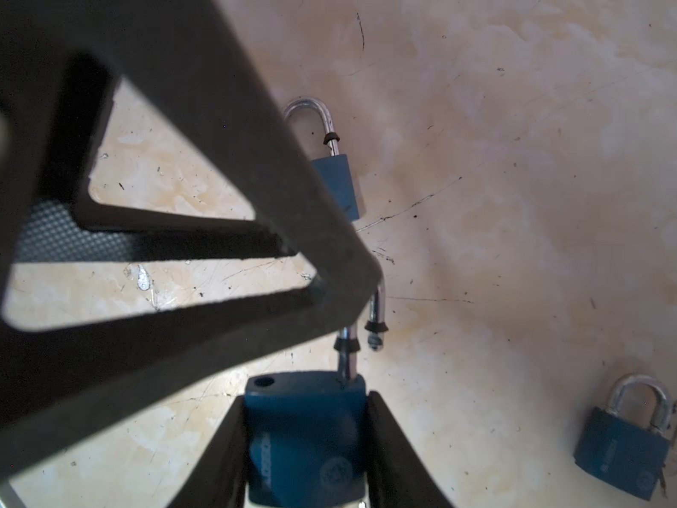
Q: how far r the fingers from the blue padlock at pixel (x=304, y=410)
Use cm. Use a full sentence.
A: From the fingertips, the distance to the blue padlock at pixel (x=304, y=410) comes to 1.4 cm.
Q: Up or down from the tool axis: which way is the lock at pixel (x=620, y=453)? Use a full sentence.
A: To aim directly at the lock at pixel (x=620, y=453), the end effector must shift, in its own frame, down.
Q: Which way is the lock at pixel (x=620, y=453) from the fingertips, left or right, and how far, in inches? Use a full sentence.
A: For the fingers to line up with the lock at pixel (x=620, y=453), the hand should shift 7.1 in right.
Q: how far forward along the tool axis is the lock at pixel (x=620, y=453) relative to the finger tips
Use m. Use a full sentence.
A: The forward offset of the lock at pixel (x=620, y=453) from the gripper's fingertips along the tool axis is 0.032 m.
